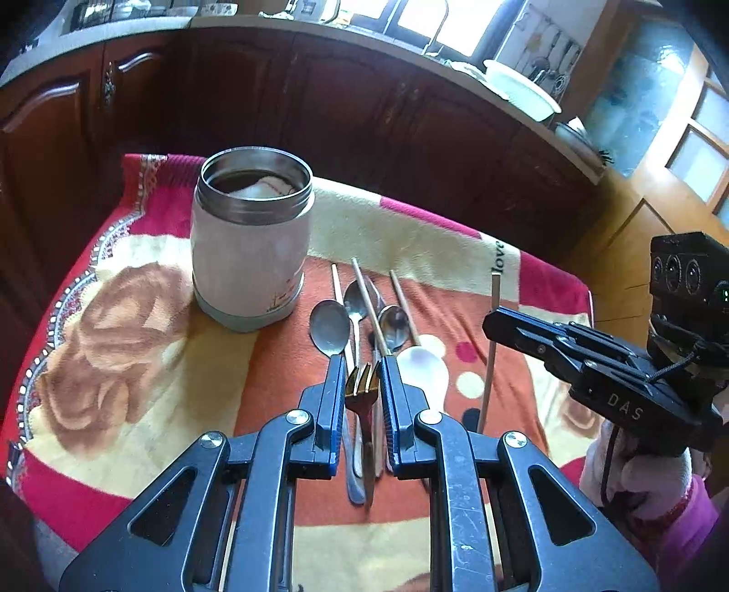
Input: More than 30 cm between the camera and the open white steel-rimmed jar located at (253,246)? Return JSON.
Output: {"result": false}
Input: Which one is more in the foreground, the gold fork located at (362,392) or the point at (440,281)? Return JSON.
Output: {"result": "gold fork located at (362,392)"}
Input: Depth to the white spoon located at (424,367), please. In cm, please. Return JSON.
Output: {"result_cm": 25.6}
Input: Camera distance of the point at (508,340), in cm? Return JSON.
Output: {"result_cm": 14.7}
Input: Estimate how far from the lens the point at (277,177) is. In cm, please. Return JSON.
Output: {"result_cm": 20.2}
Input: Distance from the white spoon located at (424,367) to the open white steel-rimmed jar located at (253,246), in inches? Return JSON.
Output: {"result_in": 7.2}
